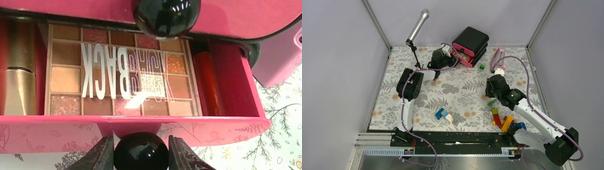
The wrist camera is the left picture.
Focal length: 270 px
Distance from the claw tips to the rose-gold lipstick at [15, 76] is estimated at 78 mm.
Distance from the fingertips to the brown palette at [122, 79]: 46 mm.
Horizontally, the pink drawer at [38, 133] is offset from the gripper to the left.
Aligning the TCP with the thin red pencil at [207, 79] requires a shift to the right.
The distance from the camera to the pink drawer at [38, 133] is 131 mm.
